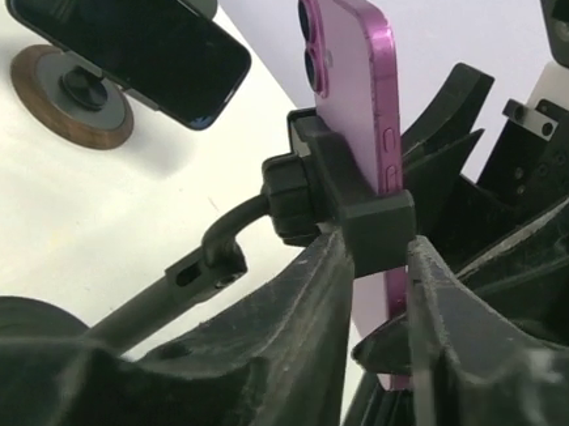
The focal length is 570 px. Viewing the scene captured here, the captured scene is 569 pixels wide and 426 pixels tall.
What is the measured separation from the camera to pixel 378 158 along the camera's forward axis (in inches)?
6.39

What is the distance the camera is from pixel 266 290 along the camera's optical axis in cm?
10.5

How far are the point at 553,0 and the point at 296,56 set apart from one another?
1.991 ft

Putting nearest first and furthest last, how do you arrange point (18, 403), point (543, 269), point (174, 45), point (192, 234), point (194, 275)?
1. point (18, 403)
2. point (543, 269)
3. point (194, 275)
4. point (174, 45)
5. point (192, 234)

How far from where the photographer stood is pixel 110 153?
0.457 m

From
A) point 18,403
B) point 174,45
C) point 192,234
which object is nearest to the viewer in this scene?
point 18,403

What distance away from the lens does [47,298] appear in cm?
35.2

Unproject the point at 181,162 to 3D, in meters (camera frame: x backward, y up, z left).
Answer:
(-0.517, 0.045, 0.087)

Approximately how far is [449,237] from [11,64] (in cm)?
33.5

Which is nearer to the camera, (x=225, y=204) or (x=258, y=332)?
(x=258, y=332)

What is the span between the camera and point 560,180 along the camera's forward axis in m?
0.219

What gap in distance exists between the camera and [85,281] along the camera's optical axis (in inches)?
14.82

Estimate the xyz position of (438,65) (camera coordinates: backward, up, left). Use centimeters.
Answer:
(-73.7, 19.9, -20.8)

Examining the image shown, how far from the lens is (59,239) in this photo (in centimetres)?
38.1

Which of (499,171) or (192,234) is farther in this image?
(192,234)

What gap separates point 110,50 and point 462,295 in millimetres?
356

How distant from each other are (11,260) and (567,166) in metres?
0.298

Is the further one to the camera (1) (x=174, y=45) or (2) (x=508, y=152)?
(1) (x=174, y=45)

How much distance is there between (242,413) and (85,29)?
14.61 inches

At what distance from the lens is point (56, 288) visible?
0.360m

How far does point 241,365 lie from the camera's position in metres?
0.068

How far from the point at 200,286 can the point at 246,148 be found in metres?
0.408

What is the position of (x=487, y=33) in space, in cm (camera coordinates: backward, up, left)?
(-70.1, 23.7, -26.5)
